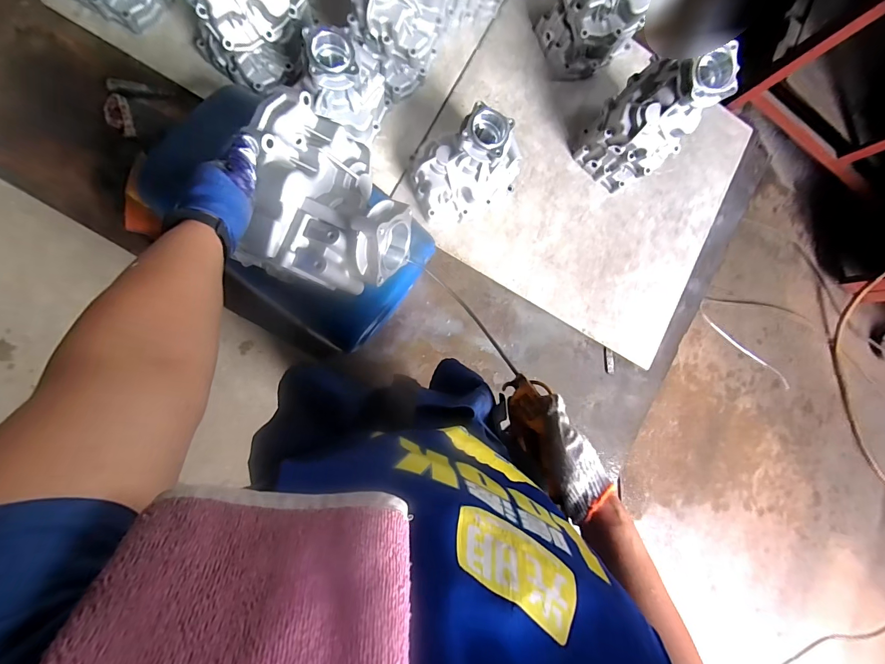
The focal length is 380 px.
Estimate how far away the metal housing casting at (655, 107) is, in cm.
83.2
